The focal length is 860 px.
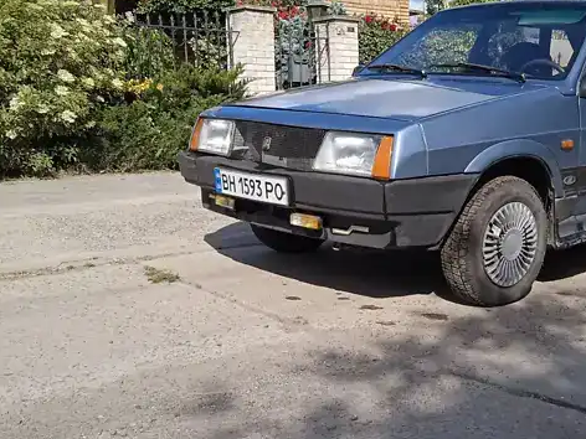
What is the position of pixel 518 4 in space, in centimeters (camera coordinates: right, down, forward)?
(144, -138, 538)

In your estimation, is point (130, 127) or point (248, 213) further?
point (130, 127)

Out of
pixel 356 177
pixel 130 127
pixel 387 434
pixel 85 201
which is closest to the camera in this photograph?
pixel 387 434

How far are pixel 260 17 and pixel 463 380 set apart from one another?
9015 mm

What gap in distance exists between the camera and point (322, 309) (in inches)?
181

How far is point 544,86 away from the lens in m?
4.71

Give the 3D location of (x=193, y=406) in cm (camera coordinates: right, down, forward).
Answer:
(-38, 71, 335)

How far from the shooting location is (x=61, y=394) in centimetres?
350

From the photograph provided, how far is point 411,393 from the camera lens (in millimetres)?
3422

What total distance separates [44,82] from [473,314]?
5.54 m

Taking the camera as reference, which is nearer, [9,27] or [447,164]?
[447,164]

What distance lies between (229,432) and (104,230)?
3787 millimetres

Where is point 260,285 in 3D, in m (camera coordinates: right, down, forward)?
(-0.19, 0.39, 5.09)

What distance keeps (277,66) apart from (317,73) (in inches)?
25.9

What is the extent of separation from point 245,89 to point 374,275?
624cm

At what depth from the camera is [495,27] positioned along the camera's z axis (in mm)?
5340

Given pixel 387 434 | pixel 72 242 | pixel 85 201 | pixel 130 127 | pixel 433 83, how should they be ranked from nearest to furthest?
pixel 387 434, pixel 433 83, pixel 72 242, pixel 85 201, pixel 130 127

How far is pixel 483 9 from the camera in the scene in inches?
219

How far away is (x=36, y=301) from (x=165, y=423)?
188 cm

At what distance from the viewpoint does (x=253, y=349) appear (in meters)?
3.98

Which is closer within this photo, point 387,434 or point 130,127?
point 387,434

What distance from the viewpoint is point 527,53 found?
5.04 m

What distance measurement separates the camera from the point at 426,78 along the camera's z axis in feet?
16.6
